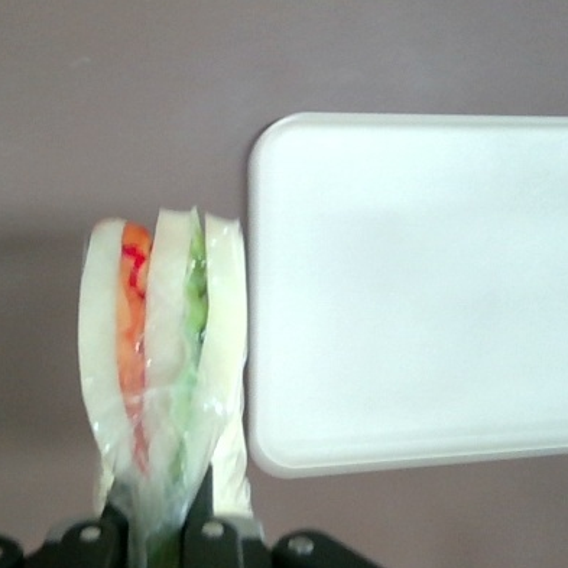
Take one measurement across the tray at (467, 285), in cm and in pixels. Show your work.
Actual size ≈ 27.3 cm
Edges: (473, 117), (473, 460)
Size in pixels = 460 - 117 = 343 px
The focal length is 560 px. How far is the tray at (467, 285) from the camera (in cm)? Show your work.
Depth = focal length · actual size / size in pixels = 560 · 27.3 / 343 = 44.6 cm
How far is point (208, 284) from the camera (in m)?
0.150
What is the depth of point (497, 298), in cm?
43.3
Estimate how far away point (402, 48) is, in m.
0.388
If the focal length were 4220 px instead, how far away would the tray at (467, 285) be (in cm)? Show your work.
Depth = focal length · actual size / size in pixels = 4220 · 27.3 / 343 = 335.9 cm
